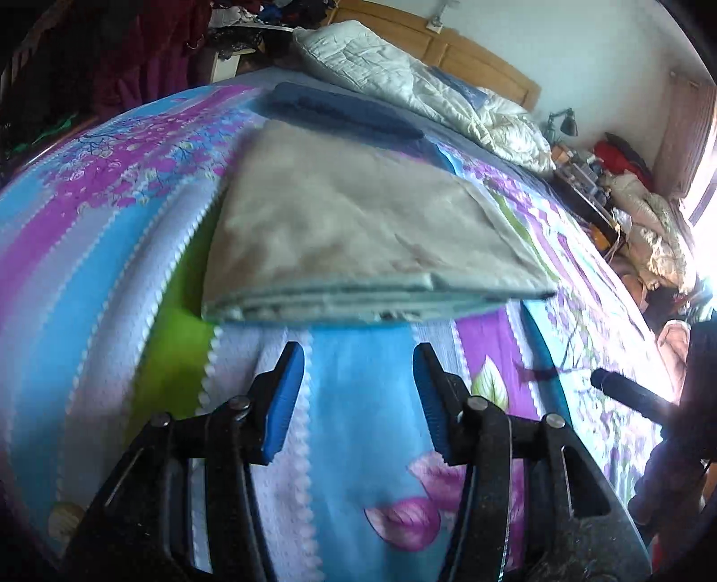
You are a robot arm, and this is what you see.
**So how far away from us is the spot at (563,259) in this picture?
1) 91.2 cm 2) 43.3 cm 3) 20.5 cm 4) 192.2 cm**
2)

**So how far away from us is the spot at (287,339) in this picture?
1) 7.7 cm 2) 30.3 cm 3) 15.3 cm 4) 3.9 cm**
3)

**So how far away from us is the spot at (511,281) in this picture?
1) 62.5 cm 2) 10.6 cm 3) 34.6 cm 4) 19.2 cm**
4)

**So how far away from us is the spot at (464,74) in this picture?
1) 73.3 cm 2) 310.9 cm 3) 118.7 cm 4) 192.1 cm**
3)

